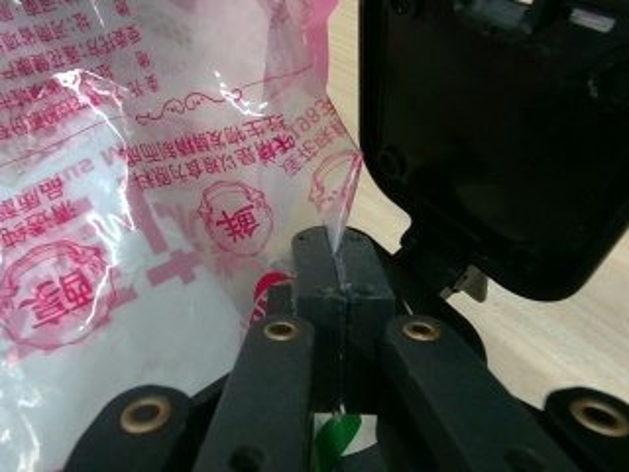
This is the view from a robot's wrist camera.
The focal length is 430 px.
The direct distance between the surface at column 470, row 81 and the surface at column 280, row 372 works out to 7.1 centimeters.
Checking the surface at column 515, row 156 against the surface at column 380, row 111, the one with less depth is the surface at column 515, row 156.
Looking through the camera, the surface at column 470, row 81 is about 9.1 centimeters away.
The surface at column 380, row 111 and the surface at column 515, row 28 sit about 4.9 centimeters from each other.
Looking through the camera, the surface at column 515, row 28 is about 7.6 centimeters away.
The picture puts the surface at column 510, row 270 at a depth of 11.2 centimeters.
